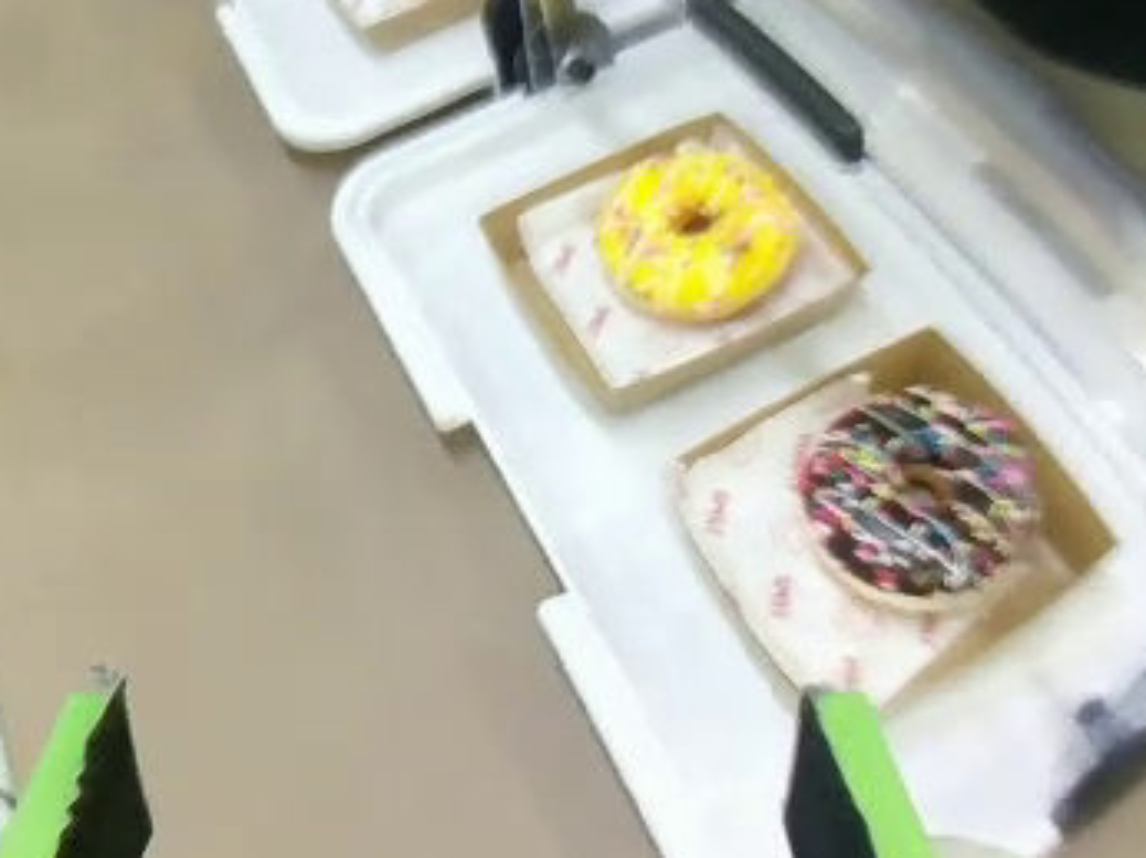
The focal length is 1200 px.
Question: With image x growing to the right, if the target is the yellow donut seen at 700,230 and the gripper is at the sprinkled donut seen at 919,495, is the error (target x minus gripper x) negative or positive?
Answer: negative

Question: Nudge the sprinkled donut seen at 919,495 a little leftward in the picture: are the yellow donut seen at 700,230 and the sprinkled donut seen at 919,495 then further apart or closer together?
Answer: closer together

